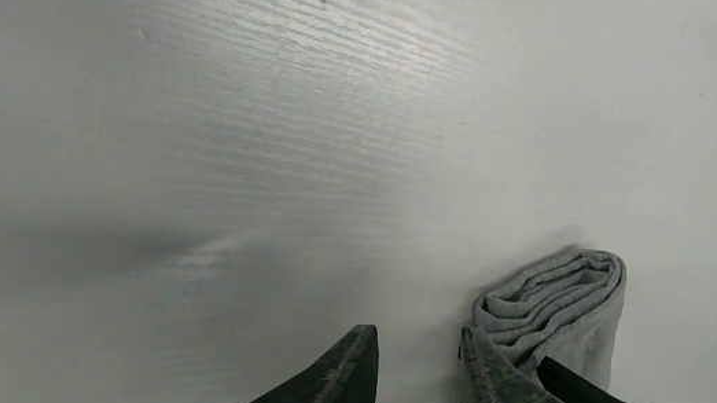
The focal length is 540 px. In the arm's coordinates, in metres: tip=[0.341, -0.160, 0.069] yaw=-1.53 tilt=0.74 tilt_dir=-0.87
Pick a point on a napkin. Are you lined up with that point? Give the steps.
Napkin: pixel (566, 300)
Where the gripper would land, going straight down: (326, 263)
Offset right in the picture ≈ 0.107 m
Offset up in the picture ≈ -0.041 m
Picture right, in the arm's axes = (cos(yaw), sin(yaw)) = (cos(-1.53), sin(-1.53)) = (0.041, -0.999)
Picture up, in the arm's axes = (-sin(yaw), cos(yaw)) = (0.999, 0.041)
Move = offset right × picture right + offset up × picture up = 0.107 × (0.041, -0.999) + (-0.041) × (0.999, 0.041) = (-0.037, -0.109) m
Goal = tip + move = (0.341, -0.160) + (-0.037, -0.109) = (0.304, -0.269) m
Length of the move = √((-0.037)² + (-0.109)²) = 0.115 m
Lined up (within 0.02 m)? 0.115 ≥ 0.02, so no
